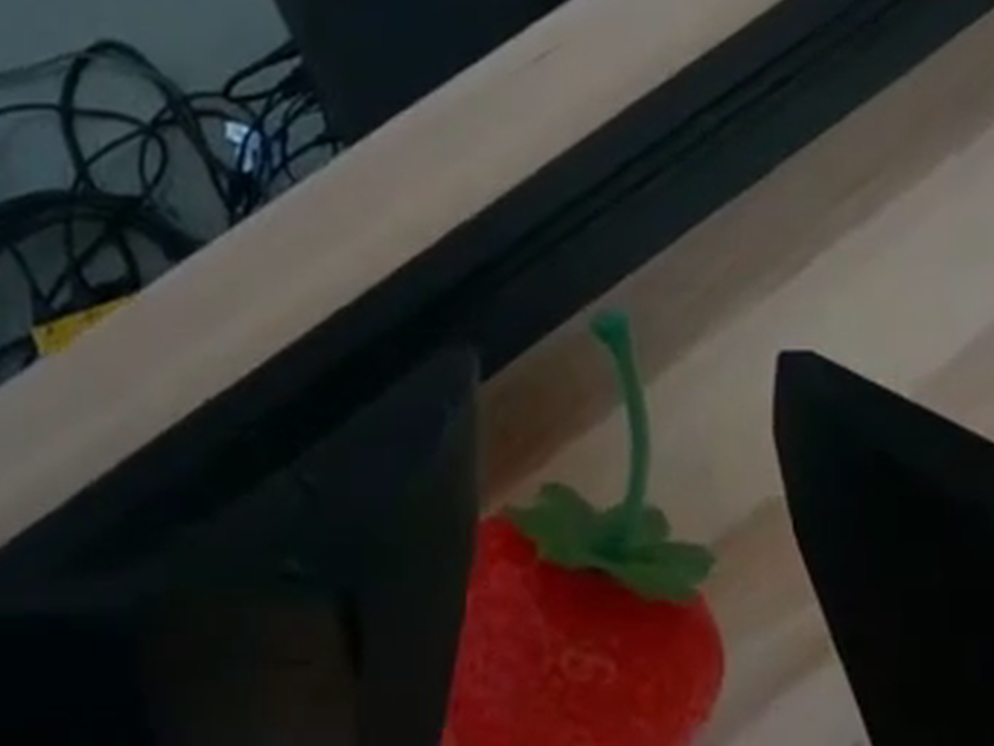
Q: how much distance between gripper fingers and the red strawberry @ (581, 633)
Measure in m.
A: 0.040 m
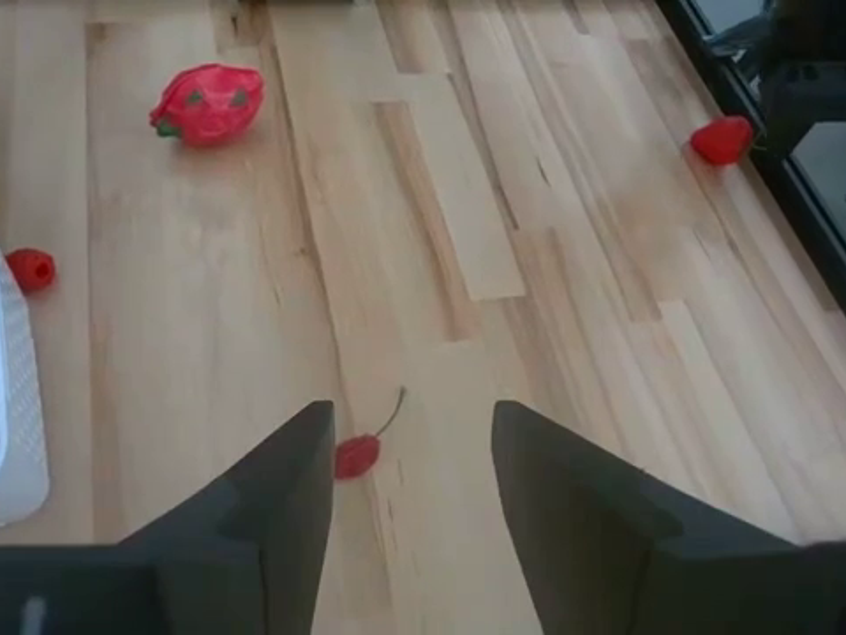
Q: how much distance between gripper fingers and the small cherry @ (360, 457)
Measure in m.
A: 0.212 m
